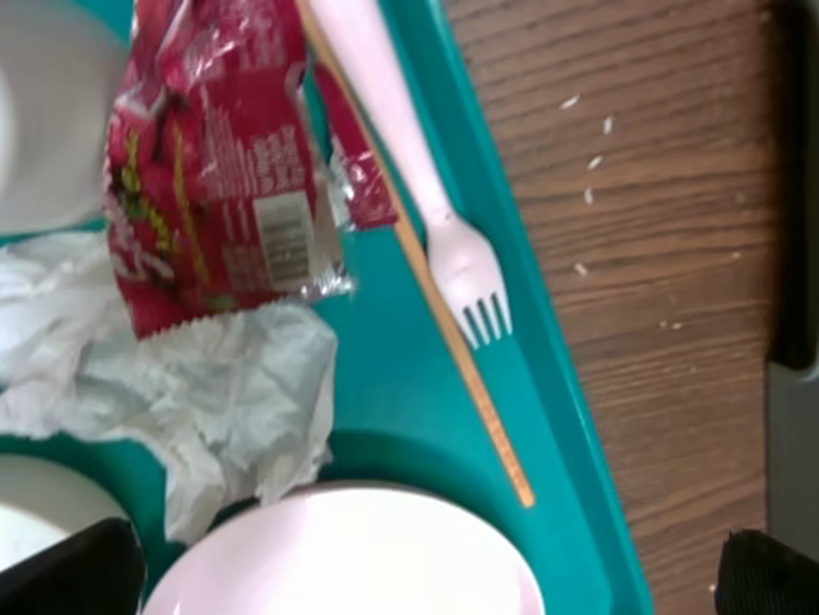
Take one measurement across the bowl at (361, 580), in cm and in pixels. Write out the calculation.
Physical span ≈ 16.2 cm
Opposite edges: (163, 579), (533, 579)
Apparent span = 533 - 163 = 370 px
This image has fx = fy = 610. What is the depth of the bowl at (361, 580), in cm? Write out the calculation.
Distance = focal length × physical span / apparent span = 610 × 16.2 / 370 = 26.7 cm
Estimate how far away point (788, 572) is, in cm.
7.9
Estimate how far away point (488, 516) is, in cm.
28.9
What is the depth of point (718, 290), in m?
0.269
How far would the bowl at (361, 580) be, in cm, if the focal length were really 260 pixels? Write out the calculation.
Distance = focal length × physical span / apparent span = 260 × 16.2 / 370 = 11.4 cm
